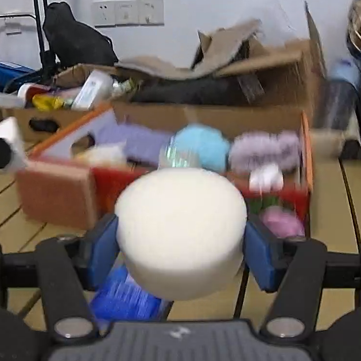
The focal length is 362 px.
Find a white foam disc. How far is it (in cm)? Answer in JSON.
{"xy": [181, 224], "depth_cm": 12.5}
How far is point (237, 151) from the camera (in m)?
0.489
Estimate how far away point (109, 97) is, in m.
0.628
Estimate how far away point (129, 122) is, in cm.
59.9
